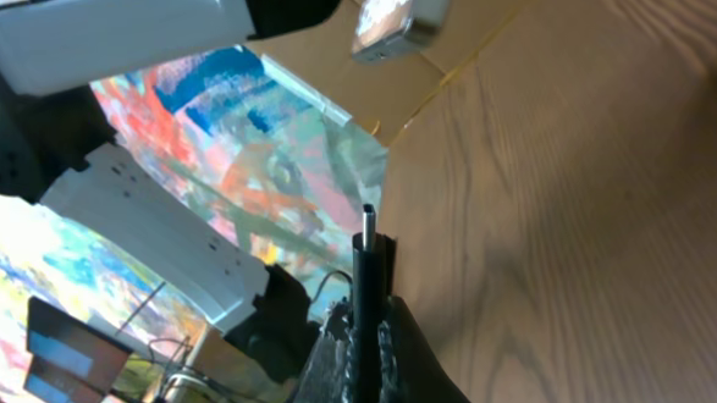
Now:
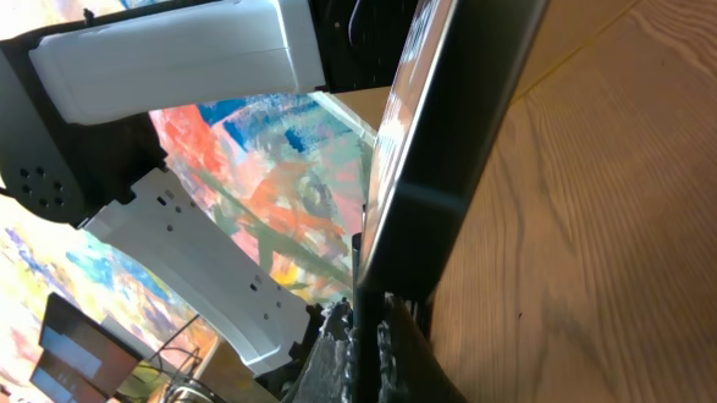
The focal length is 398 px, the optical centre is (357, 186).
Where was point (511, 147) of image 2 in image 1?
[461, 107]
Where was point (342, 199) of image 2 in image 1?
[312, 175]
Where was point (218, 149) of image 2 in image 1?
[183, 137]
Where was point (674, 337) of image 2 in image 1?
[585, 254]
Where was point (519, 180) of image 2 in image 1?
[468, 136]
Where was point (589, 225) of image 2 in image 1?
[523, 168]
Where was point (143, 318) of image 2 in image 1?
[130, 313]
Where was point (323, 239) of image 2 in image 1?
[297, 217]
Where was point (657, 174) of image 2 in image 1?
[579, 114]
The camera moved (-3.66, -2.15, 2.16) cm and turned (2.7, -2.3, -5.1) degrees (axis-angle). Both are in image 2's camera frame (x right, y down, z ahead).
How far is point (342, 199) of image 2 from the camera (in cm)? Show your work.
In image 1: (312, 175)
Lens distortion: small
Corrected for the turn = (312, 175) rotated by (-2.7, 2.3, 5.1) degrees = (328, 191)
Shift in x = 328 - 342 = -14 px
Pixels from centre = 328 - 357 = -29 px
Depth = (focal length * move right - pixels from centre * move ahead) / shift = (398 * (-3.66) - (-29) * 2.16) / (-14) = (-1456.68 - (-62.64)) / (-14) = -1394.04 / (-14) = 99.6 cm
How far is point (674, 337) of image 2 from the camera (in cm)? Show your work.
In image 1: (585, 254)
Lens distortion: small
Corrected for the turn = (585, 254) rotated by (-2.7, 2.3, 5.1) degrees = (601, 297)
Shift in x = 601 - 674 = -73 px
Pixels from centre = 601 - 357 = 244 px
Depth = (focal length * move right - pixels from centre * move ahead) / shift = (398 * (-3.66) - 244 * 2.16) / (-73) = (-1456.68 - 527.04) / (-73) = -1983.72 / (-73) = 27.2 cm
